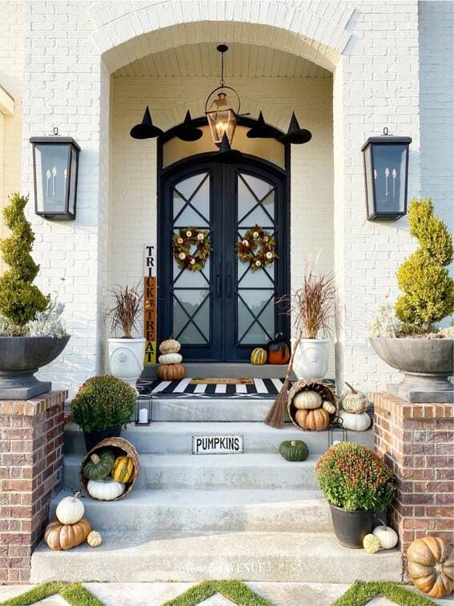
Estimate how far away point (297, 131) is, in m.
4.11
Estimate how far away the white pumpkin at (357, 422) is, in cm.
325.2
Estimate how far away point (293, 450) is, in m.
3.04
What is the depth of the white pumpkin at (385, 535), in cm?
252.9
